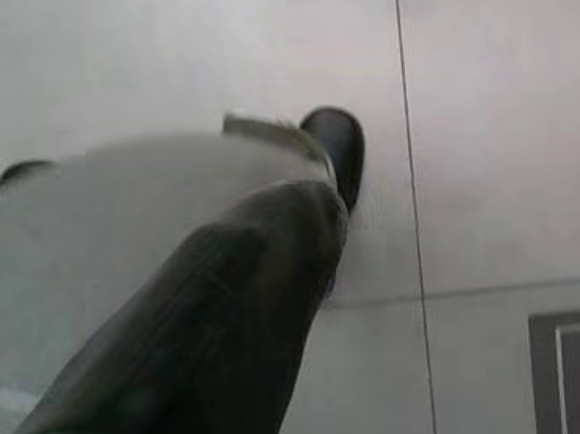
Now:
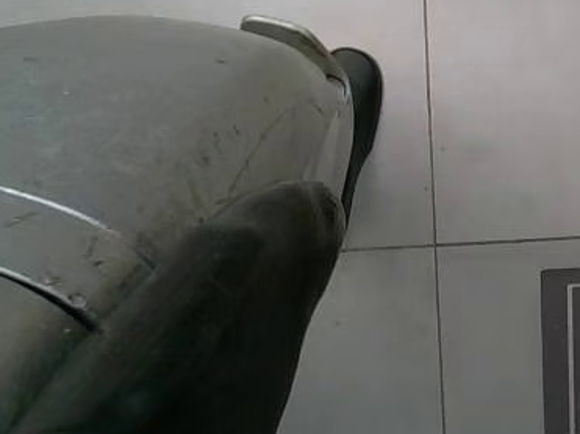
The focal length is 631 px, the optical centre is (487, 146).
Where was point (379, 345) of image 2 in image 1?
[371, 400]
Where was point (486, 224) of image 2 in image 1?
[473, 273]
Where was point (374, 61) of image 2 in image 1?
[354, 118]
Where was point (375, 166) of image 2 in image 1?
[360, 222]
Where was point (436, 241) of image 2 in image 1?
[424, 293]
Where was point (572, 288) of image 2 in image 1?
[561, 331]
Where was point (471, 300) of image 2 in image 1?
[461, 349]
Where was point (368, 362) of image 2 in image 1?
[361, 418]
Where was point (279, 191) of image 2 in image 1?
on the gripper
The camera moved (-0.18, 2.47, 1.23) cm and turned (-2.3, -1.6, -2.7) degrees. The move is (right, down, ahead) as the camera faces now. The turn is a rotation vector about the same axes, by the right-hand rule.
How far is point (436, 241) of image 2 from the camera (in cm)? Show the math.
Match in image 1: (424, 293)
Lens distortion: small
Corrected for the turn = (424, 293) rotated by (2.3, 1.6, 2.7) degrees = (436, 264)
Disparity in y = 264 - 241 = 23 px
Pixels from centre = 264 - 146 = 118 px
Depth = (focal length * move down - pixels from centre * move ahead) / disparity = (631 * 2.47 - 118 * 1.23) / 23 = (1558.57 - 145.14) / 23 = 1413.43 / 23 = 61.5 cm
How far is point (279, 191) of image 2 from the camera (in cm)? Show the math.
Match in image 1: it moves with the camera, so can't triangulate
Estimated depth ~ 9.1 cm
